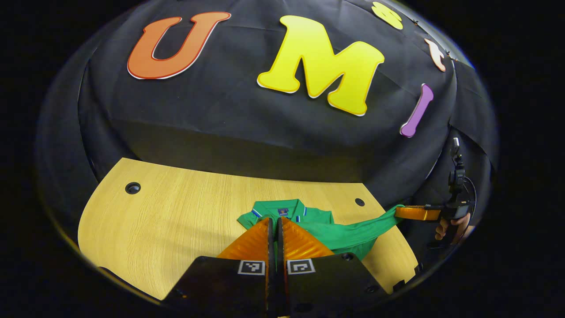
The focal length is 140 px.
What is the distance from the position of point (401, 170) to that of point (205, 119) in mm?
761

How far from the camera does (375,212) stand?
0.533m

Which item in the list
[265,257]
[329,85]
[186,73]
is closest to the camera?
[265,257]

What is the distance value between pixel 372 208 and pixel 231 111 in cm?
72.6

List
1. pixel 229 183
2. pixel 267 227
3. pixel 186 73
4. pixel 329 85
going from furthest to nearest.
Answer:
pixel 229 183
pixel 329 85
pixel 186 73
pixel 267 227

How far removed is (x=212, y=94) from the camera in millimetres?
261

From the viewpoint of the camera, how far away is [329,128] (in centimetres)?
38.7

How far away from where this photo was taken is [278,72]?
26.2 cm

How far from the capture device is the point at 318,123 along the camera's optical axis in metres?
0.370

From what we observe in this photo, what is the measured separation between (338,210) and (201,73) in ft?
2.120

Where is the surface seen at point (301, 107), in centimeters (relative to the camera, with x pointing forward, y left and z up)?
(33.2, -5.0, 15.4)

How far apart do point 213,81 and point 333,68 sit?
288mm

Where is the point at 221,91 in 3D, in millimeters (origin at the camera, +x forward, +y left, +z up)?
(263, 134, 176)

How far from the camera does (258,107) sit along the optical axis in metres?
0.309

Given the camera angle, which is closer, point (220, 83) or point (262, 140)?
point (220, 83)

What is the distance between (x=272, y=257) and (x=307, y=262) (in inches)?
0.99

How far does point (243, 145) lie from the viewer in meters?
0.371

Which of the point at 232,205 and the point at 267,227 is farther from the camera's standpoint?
the point at 232,205

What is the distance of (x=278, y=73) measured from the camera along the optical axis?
0.866 feet

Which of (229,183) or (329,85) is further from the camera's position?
(229,183)

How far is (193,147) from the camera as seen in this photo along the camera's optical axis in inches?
13.26

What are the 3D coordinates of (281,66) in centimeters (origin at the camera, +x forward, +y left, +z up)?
(25.4, -0.1, 24.1)

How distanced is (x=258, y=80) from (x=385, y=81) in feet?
1.333
